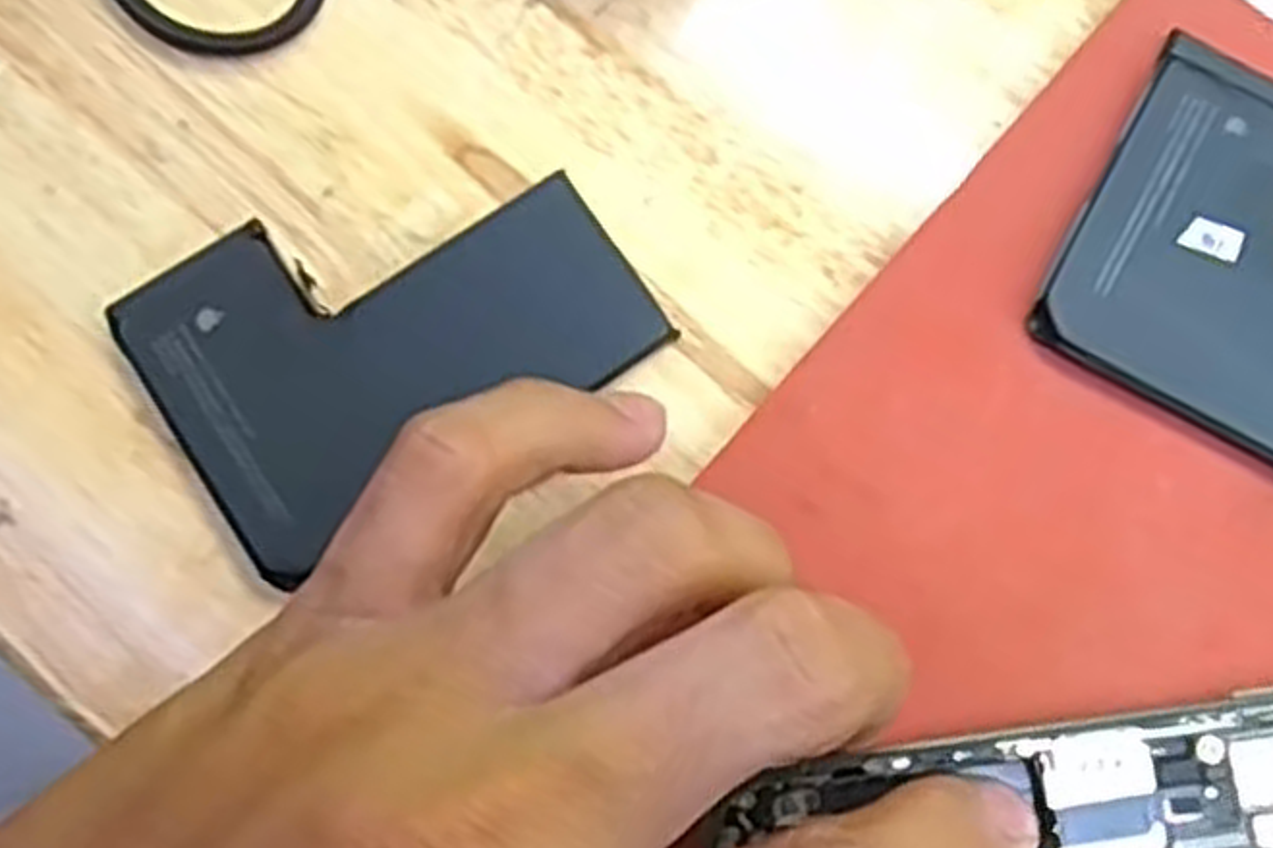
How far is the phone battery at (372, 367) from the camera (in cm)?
22.7
